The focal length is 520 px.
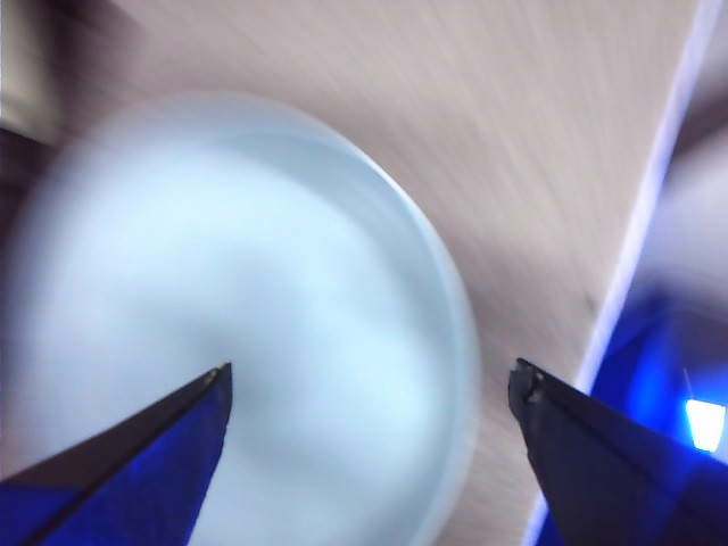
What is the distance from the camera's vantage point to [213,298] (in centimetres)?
23.4

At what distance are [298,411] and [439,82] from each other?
154 mm

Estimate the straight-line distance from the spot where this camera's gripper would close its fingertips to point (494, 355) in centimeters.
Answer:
8.7

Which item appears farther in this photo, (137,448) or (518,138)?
(518,138)

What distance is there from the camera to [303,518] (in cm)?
21.5

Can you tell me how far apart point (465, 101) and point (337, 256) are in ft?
0.282

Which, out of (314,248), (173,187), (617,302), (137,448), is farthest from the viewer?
(173,187)

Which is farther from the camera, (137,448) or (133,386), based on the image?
(133,386)

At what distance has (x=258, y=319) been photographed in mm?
225

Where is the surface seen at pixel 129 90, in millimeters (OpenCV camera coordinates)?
(-125, -94, 266)

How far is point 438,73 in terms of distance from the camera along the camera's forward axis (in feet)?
0.741

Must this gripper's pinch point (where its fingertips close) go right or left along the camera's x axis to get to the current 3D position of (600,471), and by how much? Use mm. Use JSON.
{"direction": "right", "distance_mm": 32}

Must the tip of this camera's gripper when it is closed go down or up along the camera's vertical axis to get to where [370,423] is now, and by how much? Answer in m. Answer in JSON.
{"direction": "down", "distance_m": 0.034}

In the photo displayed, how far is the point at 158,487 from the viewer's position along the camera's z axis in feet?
0.237

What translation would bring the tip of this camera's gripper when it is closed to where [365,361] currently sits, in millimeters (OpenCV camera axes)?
(-3, 9, 78)

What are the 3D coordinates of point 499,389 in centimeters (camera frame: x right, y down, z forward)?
(4.9, 4.4, 19.8)

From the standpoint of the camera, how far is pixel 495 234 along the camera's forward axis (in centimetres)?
21.1

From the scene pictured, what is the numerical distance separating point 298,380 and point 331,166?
92 mm

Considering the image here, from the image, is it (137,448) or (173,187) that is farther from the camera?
(173,187)

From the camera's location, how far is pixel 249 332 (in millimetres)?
226

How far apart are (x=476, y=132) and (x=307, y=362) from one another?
120 millimetres

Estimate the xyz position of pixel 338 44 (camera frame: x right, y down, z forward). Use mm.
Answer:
(-16, -106, 241)

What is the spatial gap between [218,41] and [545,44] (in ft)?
0.511

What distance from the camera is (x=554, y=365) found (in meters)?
0.199

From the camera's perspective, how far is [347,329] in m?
0.213

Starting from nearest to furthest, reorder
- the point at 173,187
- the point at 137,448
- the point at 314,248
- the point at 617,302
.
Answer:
the point at 137,448 → the point at 617,302 → the point at 314,248 → the point at 173,187

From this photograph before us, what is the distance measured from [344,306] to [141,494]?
15.0 centimetres
